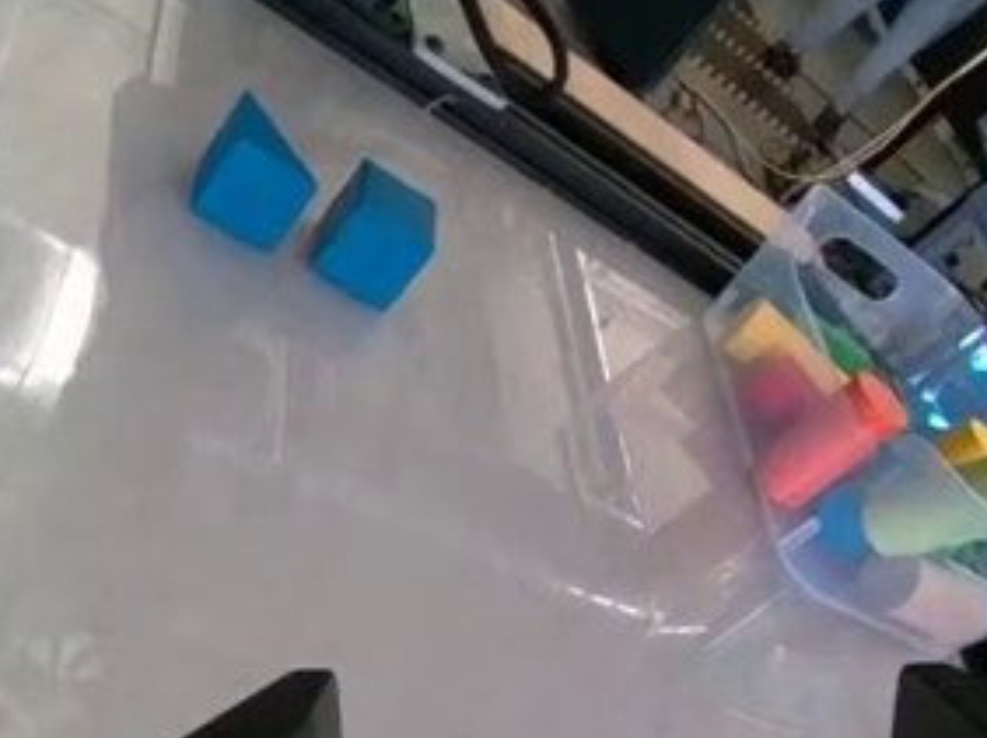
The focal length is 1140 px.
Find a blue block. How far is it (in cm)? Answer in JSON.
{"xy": [253, 176], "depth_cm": 33.9}
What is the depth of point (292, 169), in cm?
33.9
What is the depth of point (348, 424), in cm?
33.9
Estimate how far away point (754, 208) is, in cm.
68.6
